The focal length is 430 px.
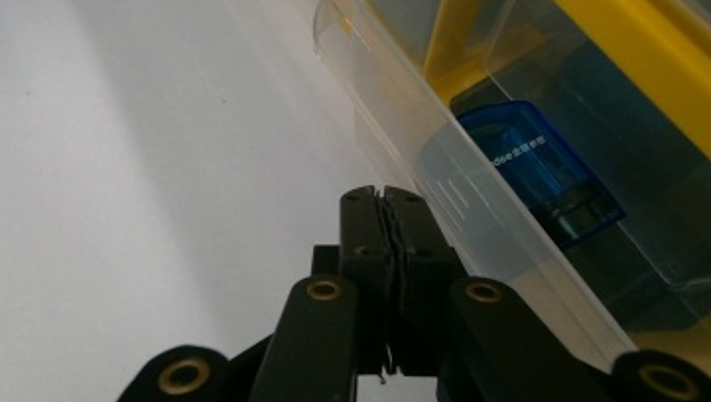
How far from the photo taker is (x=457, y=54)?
0.174m

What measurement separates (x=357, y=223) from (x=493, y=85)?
0.443 feet

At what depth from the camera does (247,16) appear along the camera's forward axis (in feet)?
0.756

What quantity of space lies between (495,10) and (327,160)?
9.4 centimetres

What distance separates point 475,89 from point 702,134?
113mm

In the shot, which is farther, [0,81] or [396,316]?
[0,81]

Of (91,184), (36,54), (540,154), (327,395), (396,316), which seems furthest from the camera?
(36,54)

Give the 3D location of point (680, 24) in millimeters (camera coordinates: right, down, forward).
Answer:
(62, -34, 83)

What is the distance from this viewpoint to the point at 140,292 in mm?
183

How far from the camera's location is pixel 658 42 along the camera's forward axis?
84mm

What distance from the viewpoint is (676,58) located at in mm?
83

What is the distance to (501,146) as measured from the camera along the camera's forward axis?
16.6 cm

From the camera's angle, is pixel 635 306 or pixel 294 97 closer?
pixel 635 306

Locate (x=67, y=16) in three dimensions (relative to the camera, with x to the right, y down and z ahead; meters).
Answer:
(-0.164, -0.105, 0.232)

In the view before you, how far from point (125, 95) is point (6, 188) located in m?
0.071

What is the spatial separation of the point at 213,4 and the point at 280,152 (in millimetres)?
102

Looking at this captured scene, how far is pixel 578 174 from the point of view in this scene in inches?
6.26

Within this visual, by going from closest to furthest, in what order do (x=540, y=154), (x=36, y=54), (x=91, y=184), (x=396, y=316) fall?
(x=396, y=316) < (x=540, y=154) < (x=91, y=184) < (x=36, y=54)

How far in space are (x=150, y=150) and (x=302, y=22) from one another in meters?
0.105

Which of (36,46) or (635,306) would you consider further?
(36,46)

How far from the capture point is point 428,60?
16.7 centimetres

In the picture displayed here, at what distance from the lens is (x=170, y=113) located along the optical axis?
211mm

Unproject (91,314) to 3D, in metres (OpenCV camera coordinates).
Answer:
(-0.114, 0.049, 0.180)
